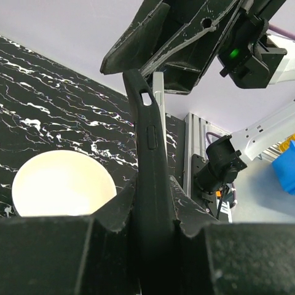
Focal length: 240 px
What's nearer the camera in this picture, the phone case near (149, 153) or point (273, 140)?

the phone case near (149, 153)

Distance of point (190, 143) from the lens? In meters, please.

0.726 m

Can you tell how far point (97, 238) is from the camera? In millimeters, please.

41 mm

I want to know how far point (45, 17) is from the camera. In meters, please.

0.700 m

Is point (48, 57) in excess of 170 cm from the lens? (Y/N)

N

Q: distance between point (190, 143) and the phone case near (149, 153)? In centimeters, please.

64.3 cm

